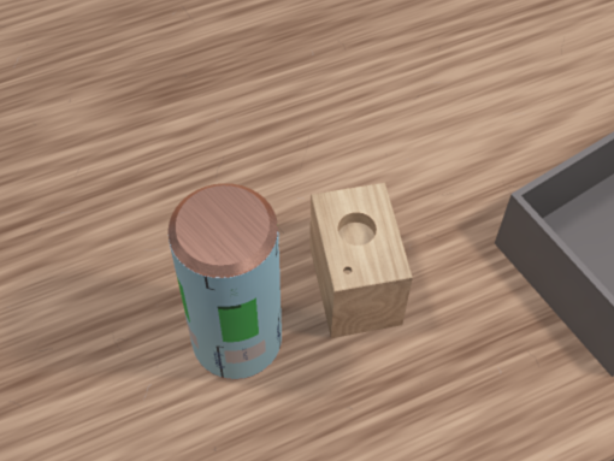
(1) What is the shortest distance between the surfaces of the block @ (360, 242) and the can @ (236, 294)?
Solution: Around 1.1 inches
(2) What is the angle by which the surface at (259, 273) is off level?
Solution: Around 90°
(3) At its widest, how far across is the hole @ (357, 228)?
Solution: Around 0.9 inches
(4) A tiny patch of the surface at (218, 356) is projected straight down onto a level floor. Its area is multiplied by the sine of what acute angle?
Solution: Around 0°
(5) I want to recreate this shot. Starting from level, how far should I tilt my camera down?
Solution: Around 59°
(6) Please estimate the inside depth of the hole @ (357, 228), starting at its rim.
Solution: Around 0.4 inches
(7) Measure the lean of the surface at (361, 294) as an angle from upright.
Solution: Around 0°
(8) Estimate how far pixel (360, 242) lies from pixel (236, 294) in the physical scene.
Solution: Around 4.3 inches
